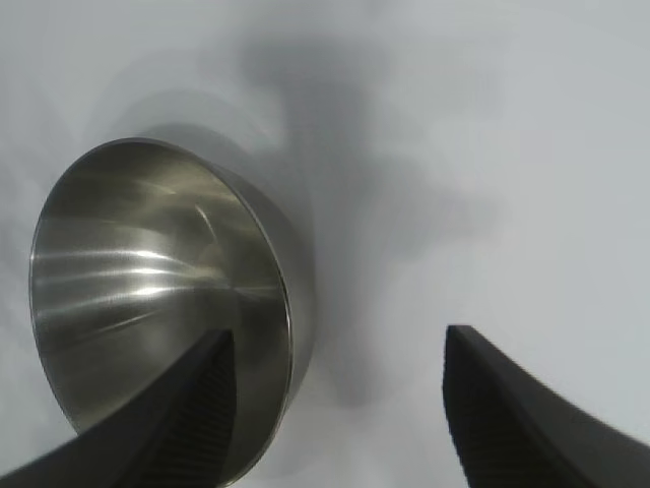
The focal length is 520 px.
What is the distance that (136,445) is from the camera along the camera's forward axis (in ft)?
0.241

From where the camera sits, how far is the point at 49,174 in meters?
0.446

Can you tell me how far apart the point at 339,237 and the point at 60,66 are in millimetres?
287

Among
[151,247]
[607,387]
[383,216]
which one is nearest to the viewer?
[607,387]

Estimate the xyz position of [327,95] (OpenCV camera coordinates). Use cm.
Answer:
(0.0, -9.0, 34.2)

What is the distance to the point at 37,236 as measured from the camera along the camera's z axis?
33.3 centimetres

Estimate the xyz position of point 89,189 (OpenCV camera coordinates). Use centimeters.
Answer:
(-15.0, -2.7, 33.2)

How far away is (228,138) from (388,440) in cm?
23.1

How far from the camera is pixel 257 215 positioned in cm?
26.9

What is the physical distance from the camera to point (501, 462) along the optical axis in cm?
8.8

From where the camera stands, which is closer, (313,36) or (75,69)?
(313,36)

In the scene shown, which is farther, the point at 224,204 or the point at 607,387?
the point at 224,204

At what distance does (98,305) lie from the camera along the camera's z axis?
0.362m

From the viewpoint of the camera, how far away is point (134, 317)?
0.376 m

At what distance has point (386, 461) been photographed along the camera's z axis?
0.331m

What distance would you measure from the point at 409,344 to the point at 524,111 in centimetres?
15.2

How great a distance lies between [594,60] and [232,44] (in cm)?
23.2

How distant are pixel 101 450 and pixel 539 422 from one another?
0.063 metres

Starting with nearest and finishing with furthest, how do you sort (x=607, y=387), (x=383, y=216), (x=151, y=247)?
1. (x=607, y=387)
2. (x=383, y=216)
3. (x=151, y=247)

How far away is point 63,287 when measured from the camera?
0.348m

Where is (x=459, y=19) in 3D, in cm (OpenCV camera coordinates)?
(7.7, -12.4, 30.8)

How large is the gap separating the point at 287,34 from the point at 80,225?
0.187 meters

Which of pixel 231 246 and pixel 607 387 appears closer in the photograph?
pixel 607 387
